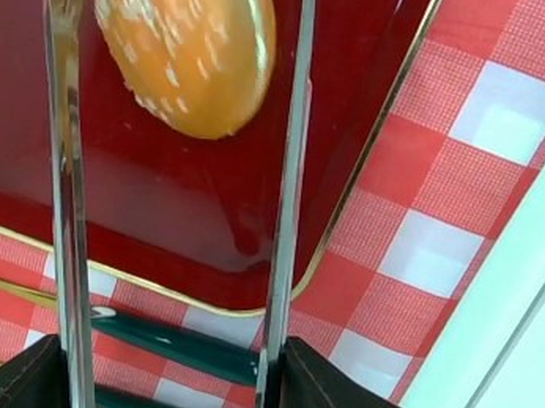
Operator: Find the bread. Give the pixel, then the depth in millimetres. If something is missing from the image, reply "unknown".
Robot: (185, 11), 183 millimeters
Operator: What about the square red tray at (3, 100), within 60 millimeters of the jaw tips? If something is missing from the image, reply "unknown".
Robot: no
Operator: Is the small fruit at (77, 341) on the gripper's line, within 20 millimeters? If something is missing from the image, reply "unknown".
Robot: unknown
